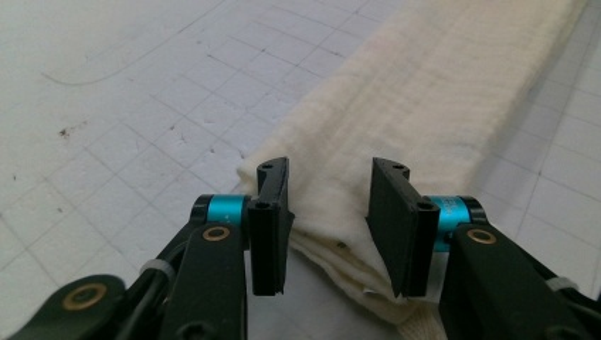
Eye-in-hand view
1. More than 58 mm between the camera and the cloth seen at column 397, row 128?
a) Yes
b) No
a) Yes
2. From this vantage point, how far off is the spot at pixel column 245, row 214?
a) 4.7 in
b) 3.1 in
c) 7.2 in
b) 3.1 in
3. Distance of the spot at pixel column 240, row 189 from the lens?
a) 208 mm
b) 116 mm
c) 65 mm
b) 116 mm
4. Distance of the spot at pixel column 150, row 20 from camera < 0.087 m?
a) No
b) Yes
a) No
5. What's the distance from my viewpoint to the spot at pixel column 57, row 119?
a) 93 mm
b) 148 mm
b) 148 mm
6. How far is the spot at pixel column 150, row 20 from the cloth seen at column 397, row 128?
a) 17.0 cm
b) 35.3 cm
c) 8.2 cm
a) 17.0 cm
